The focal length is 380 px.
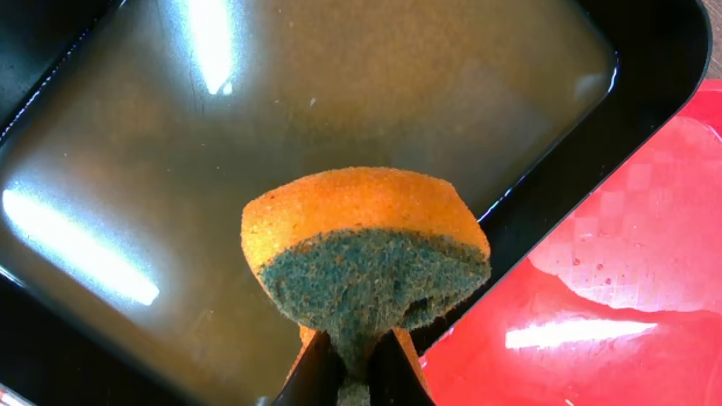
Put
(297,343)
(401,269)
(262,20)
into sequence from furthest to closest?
(297,343) → (262,20) → (401,269)

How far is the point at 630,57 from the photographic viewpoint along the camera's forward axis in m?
0.157

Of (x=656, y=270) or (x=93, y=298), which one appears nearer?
(x=93, y=298)

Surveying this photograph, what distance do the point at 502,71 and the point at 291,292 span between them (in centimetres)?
13.9

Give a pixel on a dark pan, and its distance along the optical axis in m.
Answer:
[332, 90], 0.160 m

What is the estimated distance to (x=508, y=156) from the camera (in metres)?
0.172

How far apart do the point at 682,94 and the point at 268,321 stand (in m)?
0.192

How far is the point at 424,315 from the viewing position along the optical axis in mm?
82

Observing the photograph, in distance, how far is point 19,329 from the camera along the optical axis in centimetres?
15.1

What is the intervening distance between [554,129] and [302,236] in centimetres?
14.7

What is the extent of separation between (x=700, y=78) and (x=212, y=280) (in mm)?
207

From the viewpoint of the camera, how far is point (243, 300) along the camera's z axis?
0.176m

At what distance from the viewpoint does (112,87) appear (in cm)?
15.3

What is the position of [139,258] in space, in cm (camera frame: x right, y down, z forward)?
(-10.0, 2.5, 16.8)

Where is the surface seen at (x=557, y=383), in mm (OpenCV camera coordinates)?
(105, 97, 202)

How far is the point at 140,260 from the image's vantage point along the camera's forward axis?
168mm

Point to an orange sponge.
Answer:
(362, 233)

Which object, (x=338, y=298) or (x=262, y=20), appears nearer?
(x=338, y=298)

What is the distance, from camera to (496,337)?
0.632 ft
